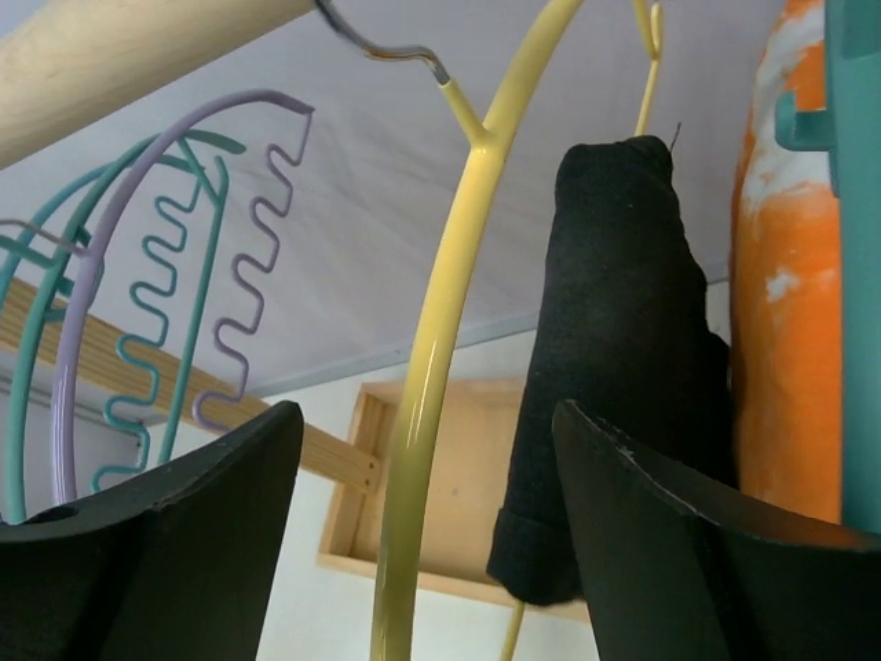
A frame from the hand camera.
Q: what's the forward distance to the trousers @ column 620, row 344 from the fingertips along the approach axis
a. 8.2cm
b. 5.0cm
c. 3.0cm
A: b. 5.0cm
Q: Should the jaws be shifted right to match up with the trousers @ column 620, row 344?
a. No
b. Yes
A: b. Yes
